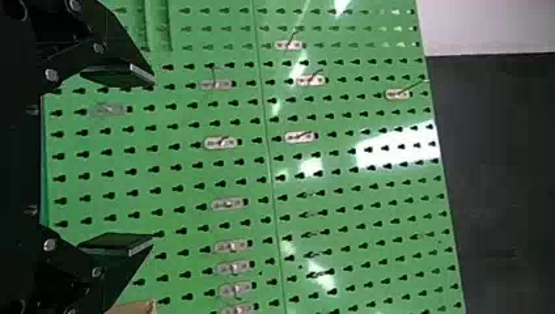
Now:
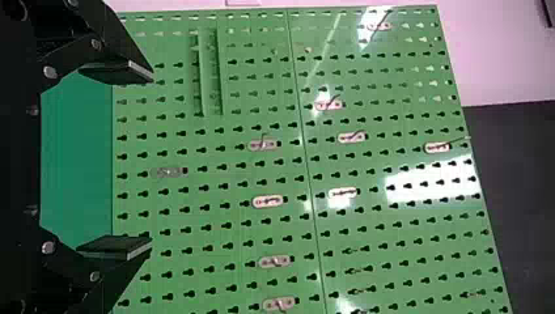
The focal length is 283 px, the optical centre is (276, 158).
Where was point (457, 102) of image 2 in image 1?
[420, 49]
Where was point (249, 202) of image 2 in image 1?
[201, 143]
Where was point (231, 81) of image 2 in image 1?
[181, 14]
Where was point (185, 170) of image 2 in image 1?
[129, 109]
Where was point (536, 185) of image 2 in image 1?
[489, 136]
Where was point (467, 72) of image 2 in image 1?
[434, 23]
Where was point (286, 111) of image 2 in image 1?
[242, 50]
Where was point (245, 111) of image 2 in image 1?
[197, 48]
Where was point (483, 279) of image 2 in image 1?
[433, 222]
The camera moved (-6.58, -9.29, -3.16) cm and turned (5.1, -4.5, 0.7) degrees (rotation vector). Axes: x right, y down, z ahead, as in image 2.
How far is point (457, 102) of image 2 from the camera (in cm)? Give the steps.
In image 1: (420, 49)
Lens distortion: small
Corrected for the turn = (420, 49) rotated by (-5.1, 4.5, -0.7) degrees = (443, 71)
Disparity in y = 71 - 102 = -31 px
Pixels from centre = 71 - 158 = -87 px
Depth = (focal length * move down - pixels from centre * move ahead) / disparity = (283 * (-9.29) - (-87) * (-3.16)) / (-31) = (-2629.07 - 274.92) / (-31) = -2903.99 / (-31) = 93.7 cm
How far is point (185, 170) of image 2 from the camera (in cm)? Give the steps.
In image 1: (129, 109)
Lens distortion: small
Corrected for the turn = (129, 109) rotated by (-5.1, 4.5, -0.7) degrees = (157, 137)
Disparity in y = 137 - 170 = -33 px
Pixels from centre = 137 - 158 = -21 px
Depth = (focal length * move down - pixels from centre * move ahead) / disparity = (283 * (-9.29) - (-21) * (-3.16)) / (-33) = (-2629.07 - 66.36) / (-33) = -2695.43 / (-33) = 81.7 cm
